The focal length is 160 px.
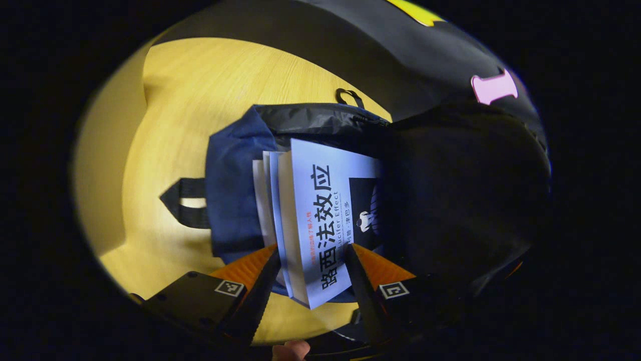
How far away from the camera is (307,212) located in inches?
4.31

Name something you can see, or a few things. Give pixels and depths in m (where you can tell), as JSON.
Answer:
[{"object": "pale yellow wood-grain table", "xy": [200, 91]}, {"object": "blue fabric schoolbag", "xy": [233, 200], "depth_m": 0.156}, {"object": "light blue paperback book", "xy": [330, 200], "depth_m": 0.126}]

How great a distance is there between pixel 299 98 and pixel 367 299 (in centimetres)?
33.1

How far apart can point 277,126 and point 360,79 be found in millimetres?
337

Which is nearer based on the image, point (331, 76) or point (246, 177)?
point (246, 177)

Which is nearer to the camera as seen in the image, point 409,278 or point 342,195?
point 409,278

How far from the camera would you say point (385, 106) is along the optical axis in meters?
0.432

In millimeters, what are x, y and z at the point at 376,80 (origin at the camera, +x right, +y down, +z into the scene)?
(154, -313, 325)

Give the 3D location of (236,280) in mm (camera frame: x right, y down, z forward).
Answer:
(-51, 68, 69)

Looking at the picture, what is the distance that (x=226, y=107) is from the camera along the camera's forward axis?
0.179 meters

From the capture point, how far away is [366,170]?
16.7 centimetres

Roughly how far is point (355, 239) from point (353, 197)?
5.1 cm

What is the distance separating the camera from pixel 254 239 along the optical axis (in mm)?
161

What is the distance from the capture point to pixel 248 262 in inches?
3.72

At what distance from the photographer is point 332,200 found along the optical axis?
12.8 centimetres

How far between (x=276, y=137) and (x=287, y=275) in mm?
172

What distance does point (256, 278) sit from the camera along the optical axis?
7.6 centimetres

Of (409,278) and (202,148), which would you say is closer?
(409,278)
